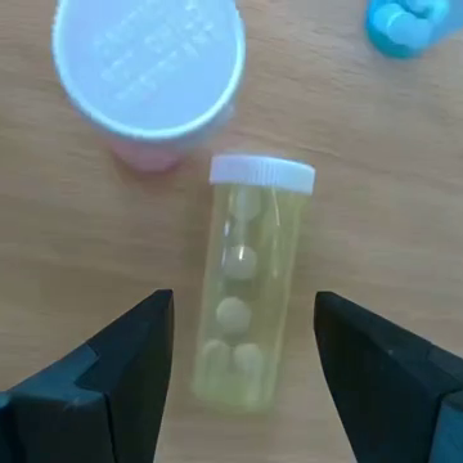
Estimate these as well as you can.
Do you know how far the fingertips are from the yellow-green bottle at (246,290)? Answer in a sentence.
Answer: The yellow-green bottle at (246,290) sits 0.2 inches from the gripper's fingertips.
